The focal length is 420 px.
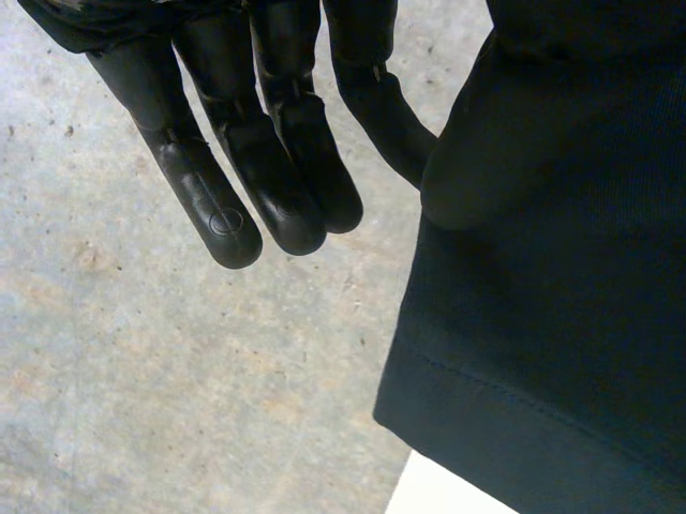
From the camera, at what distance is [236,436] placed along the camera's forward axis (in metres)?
0.455

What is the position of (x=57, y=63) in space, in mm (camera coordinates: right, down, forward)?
(-317, -218, 461)

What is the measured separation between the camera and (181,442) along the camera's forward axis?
17.72 inches

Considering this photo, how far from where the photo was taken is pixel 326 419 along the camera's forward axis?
46.3 centimetres

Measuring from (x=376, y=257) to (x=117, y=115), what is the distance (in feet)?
1.081

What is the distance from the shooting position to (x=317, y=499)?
458mm

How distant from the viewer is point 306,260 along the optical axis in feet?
1.547

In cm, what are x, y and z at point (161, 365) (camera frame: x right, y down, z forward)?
(-19.7, 11.4, 45.2)

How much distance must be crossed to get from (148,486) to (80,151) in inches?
14.60

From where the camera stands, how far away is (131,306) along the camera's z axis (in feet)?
1.487

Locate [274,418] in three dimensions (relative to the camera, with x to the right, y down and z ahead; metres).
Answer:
(-0.076, 0.173, 0.459)

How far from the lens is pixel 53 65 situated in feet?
1.511

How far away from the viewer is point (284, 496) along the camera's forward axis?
17.93 inches

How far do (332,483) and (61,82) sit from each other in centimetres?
53.4

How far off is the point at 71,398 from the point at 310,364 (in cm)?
25.6

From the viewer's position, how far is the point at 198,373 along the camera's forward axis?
1.494ft

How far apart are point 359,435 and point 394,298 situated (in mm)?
157

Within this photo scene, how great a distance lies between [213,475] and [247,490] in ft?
0.129
